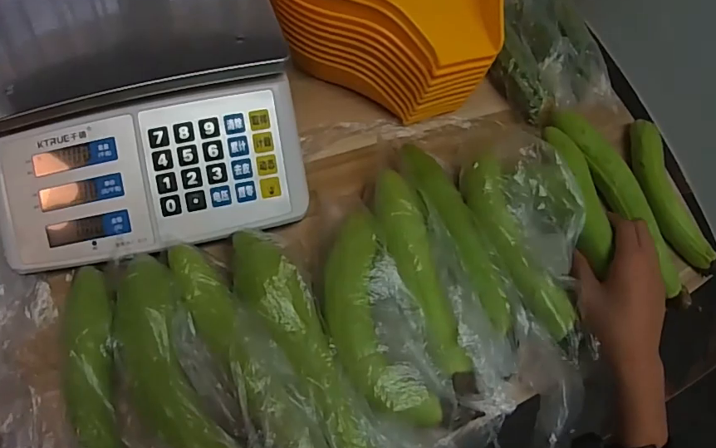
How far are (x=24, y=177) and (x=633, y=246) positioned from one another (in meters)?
0.563

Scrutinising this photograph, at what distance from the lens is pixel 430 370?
0.397m

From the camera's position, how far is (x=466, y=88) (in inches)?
20.29

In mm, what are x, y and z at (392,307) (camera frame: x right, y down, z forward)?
(28, 67, 411)

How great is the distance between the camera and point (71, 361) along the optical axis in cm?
34.2

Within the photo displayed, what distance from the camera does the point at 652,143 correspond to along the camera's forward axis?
1.909ft

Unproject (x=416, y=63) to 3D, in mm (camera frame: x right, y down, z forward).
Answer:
(59, -153, 472)

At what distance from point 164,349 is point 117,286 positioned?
78 mm

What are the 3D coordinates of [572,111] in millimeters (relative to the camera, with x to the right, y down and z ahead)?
(268, -140, 585)

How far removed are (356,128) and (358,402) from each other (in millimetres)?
284

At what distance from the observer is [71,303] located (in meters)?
0.383

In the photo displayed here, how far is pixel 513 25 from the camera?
612 millimetres

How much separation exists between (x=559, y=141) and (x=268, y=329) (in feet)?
1.260

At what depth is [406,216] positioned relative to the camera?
0.455 meters

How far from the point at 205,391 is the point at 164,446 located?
57 mm

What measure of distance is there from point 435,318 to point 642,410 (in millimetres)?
219

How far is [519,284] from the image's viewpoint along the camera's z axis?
17.90 inches

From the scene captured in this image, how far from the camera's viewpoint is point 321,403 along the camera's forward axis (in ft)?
1.205
